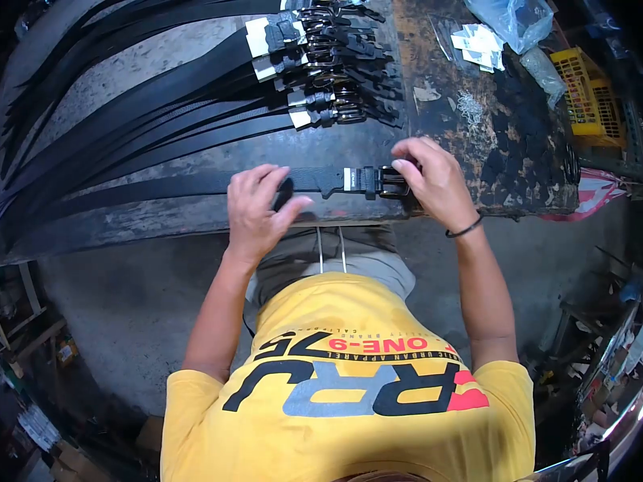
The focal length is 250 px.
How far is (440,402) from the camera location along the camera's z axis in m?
0.17

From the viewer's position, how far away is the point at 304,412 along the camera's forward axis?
0.17m

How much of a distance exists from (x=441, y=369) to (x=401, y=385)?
0.05 meters

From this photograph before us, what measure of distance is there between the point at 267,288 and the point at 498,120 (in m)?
0.62

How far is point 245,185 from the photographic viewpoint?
12.11 inches

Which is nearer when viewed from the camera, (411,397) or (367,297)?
(411,397)

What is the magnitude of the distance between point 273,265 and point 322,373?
1.157 ft

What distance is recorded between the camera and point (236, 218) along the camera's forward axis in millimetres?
316

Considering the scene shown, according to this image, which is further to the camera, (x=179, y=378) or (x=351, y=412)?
(x=179, y=378)

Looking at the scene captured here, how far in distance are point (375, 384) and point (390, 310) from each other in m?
0.13

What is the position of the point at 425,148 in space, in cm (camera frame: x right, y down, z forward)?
(12.4, -10.9, 25.9)

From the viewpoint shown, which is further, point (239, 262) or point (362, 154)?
point (362, 154)

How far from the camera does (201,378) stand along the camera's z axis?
24.9cm

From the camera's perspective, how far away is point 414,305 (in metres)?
1.48

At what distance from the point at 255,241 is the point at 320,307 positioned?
0.420ft

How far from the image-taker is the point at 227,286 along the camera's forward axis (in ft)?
1.06

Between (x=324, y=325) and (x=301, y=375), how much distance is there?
0.279 ft

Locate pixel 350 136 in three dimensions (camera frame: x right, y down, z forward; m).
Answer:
(0.048, -0.165, 0.365)

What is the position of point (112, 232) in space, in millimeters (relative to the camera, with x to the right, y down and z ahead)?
(-414, -19, 362)

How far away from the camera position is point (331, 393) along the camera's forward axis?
0.599 feet

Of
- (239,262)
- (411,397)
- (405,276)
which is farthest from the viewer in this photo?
(405,276)

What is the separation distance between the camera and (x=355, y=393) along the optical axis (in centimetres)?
18.3

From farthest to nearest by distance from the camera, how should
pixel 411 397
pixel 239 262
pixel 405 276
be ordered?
pixel 405 276, pixel 239 262, pixel 411 397
